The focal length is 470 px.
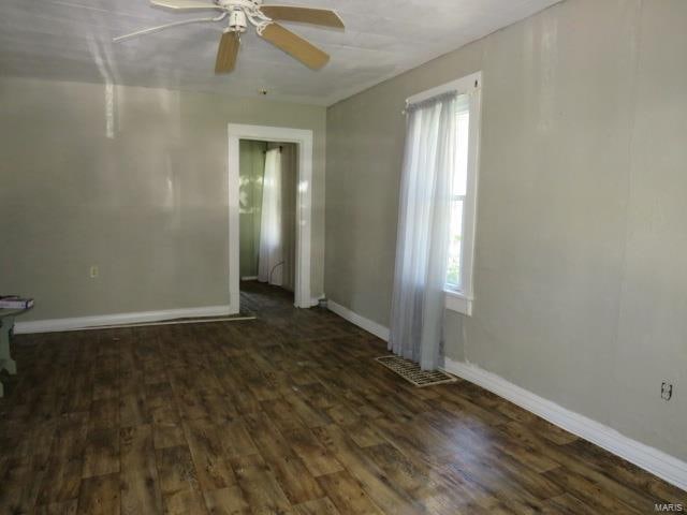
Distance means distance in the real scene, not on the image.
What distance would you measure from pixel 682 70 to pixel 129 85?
15.1 feet

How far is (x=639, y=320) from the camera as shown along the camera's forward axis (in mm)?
2363

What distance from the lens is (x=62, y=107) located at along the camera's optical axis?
15.1ft

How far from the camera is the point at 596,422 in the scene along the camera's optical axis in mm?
2594

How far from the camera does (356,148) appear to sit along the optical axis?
502 cm

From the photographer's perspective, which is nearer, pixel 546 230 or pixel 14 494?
pixel 14 494

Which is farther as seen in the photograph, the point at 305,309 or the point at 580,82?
the point at 305,309

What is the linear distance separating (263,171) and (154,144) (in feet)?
9.02

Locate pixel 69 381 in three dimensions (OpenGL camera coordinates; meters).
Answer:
(-1.98, -0.89, -3.42)

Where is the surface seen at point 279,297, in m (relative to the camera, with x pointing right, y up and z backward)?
(-0.86, -0.54, -6.42)

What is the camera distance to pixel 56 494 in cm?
211

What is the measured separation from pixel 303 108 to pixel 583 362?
4196 mm

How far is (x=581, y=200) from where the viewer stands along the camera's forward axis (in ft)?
8.63

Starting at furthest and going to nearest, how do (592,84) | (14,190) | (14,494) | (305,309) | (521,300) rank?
1. (305,309)
2. (14,190)
3. (521,300)
4. (592,84)
5. (14,494)

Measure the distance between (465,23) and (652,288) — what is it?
75.2 inches

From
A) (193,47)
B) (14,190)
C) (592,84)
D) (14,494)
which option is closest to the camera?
(14,494)

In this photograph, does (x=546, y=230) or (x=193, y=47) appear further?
(x=193, y=47)

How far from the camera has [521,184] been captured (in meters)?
3.00

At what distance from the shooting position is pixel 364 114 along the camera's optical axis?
16.0ft

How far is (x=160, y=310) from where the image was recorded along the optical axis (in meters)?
5.15

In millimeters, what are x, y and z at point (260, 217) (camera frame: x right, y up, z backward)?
(-1354, 655, -7727)

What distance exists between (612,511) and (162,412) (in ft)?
8.09

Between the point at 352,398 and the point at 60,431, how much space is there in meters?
1.74
